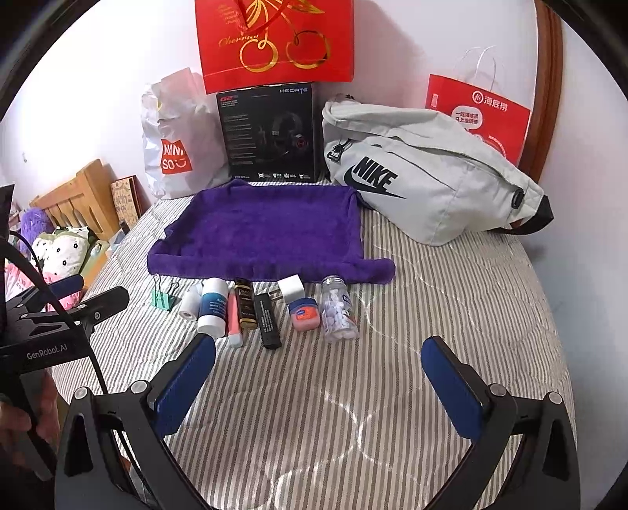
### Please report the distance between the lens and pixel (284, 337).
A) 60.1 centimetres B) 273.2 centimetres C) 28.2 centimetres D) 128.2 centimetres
C

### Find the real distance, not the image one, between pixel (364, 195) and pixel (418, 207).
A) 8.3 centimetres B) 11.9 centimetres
B

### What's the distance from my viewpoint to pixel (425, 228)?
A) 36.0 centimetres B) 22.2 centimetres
A

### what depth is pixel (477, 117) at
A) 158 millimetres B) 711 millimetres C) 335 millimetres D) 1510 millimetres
C

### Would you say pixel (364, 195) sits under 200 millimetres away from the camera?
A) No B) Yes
A

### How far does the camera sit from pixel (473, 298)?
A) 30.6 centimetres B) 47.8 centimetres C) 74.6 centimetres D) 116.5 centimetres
A

